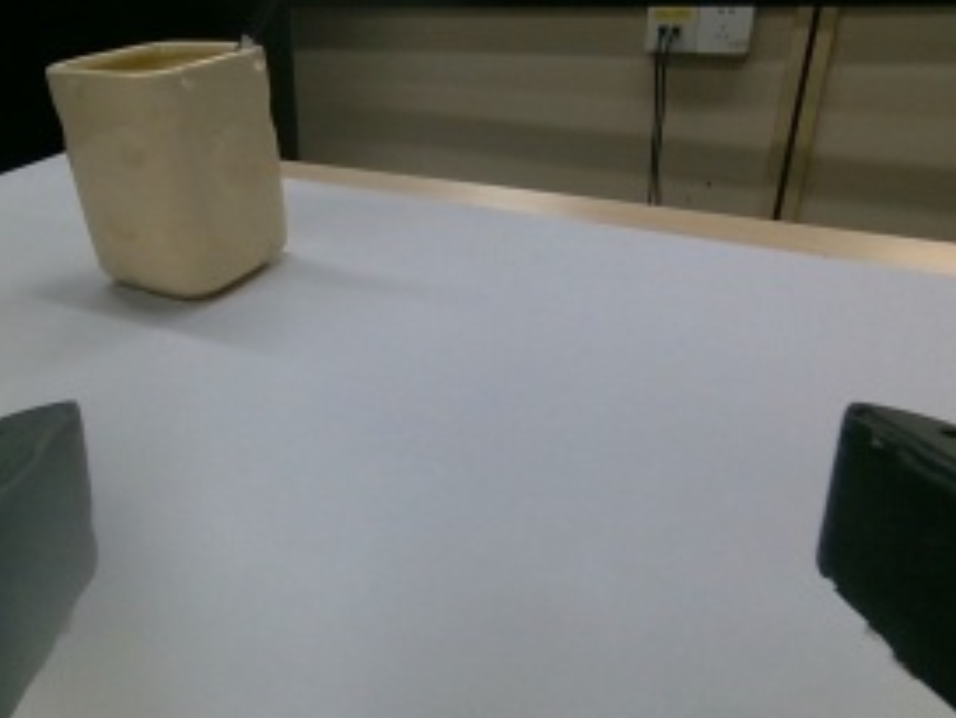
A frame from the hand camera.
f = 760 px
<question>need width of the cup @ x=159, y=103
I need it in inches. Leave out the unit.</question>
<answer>3.8</answer>
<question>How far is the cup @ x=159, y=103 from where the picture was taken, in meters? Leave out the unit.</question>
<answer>0.323</answer>
